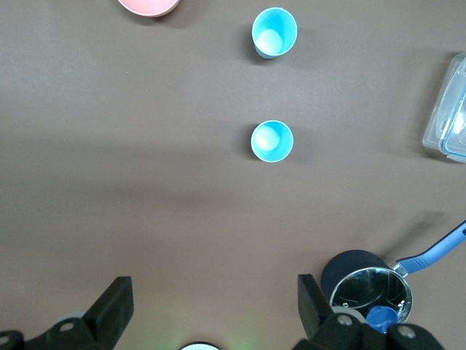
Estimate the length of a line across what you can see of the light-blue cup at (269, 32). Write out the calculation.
Actual size: about 8.3 cm
Edge pixels: (252, 39), (296, 24)
Size in the image = sqrt((296 - 252)^2 + (39 - 24)^2) = 46 px
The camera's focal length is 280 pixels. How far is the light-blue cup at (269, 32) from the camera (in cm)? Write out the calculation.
Distance from the camera = focal length * actual size / size in the image = 280 * 8.3 / 46 = 50.5 cm
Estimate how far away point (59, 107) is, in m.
0.578
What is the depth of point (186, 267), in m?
0.655
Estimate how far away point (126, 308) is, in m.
0.141
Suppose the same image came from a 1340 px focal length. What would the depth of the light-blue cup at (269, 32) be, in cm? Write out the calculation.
Distance from the camera = focal length * actual size / size in the image = 1340 * 8.3 / 46 = 241.8 cm
